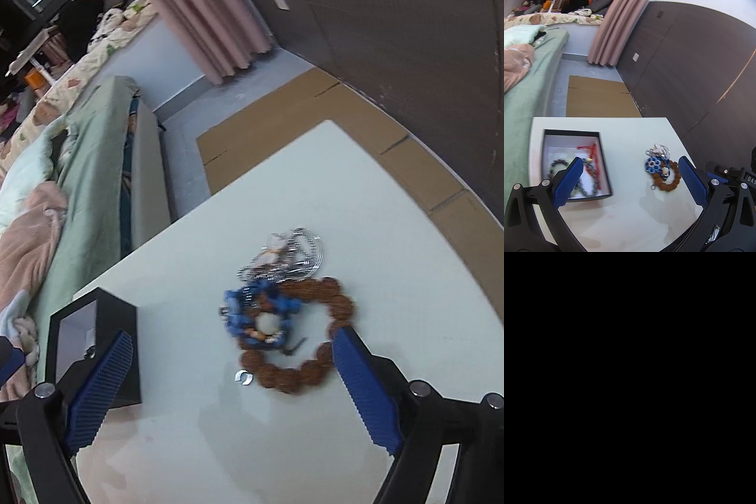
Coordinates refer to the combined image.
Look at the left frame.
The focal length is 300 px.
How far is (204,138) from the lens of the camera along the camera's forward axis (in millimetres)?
1325

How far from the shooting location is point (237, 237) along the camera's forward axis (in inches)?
12.00

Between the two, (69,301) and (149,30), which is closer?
(69,301)

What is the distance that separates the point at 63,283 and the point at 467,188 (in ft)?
3.11

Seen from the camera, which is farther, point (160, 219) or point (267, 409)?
point (160, 219)

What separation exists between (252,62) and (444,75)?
54.60 inches

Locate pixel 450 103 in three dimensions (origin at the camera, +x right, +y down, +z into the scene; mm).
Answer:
(459, -332, 502)

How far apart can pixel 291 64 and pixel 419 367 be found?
61.29 inches

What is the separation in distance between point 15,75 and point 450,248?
2680mm

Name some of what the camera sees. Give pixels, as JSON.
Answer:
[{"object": "brown bead bracelet", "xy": [328, 304]}, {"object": "small silver ring", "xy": [243, 378]}]

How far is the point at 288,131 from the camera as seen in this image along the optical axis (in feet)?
3.48

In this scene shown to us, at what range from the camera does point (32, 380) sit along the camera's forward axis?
0.37m

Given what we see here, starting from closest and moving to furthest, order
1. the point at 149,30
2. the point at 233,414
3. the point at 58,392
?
the point at 58,392 → the point at 233,414 → the point at 149,30

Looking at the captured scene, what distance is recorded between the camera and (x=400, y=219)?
0.22 metres

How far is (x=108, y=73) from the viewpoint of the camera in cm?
132.5

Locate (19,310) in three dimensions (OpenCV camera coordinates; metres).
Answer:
(-0.433, 0.113, 0.424)

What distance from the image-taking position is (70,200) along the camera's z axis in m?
0.64

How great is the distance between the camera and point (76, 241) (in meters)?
0.53
